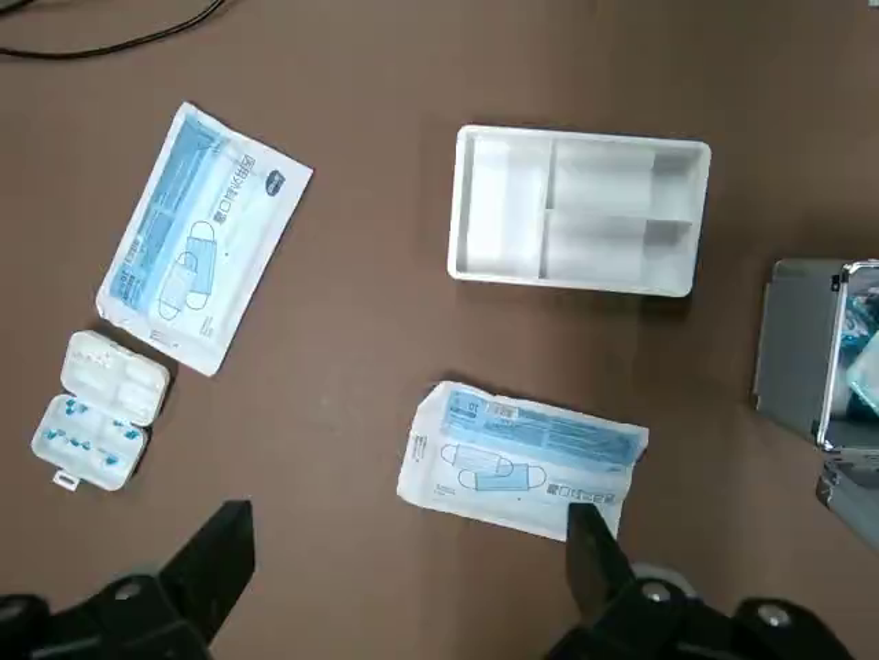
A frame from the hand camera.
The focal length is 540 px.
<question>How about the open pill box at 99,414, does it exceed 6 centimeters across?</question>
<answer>yes</answer>
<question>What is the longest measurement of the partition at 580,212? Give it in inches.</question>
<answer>Probably 9.4 inches.</answer>
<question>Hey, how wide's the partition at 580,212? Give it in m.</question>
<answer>I'd estimate 0.148 meters.</answer>
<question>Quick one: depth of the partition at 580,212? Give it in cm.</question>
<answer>It's roughly 53.3 centimeters from the lens.</answer>
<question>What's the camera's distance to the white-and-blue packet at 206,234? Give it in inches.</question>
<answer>The camera is 21.8 inches from the white-and-blue packet at 206,234.</answer>
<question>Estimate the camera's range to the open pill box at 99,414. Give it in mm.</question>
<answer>Its depth is about 587 millimeters.</answer>
